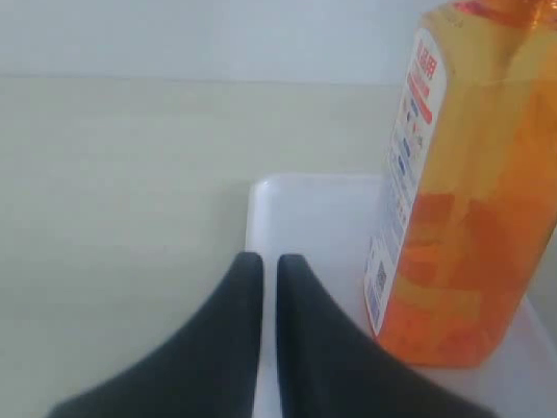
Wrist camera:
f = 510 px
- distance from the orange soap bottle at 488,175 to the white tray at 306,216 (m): 0.229
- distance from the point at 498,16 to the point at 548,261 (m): 0.264
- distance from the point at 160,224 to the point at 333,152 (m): 0.210
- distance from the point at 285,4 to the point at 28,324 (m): 0.463
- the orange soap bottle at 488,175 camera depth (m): 0.248
